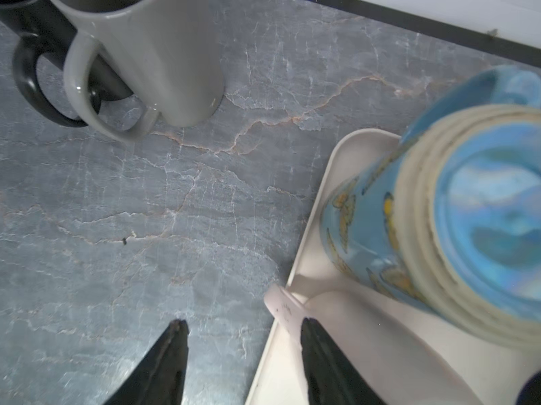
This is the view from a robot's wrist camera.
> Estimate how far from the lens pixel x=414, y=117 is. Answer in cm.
about 21.9 cm
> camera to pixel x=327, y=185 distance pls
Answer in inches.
about 7.9 in
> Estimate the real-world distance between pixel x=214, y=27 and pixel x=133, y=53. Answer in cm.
about 14.2 cm
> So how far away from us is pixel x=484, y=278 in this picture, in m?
about 0.084 m
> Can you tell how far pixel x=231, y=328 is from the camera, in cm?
about 18.8 cm
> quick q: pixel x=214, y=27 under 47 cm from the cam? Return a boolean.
true
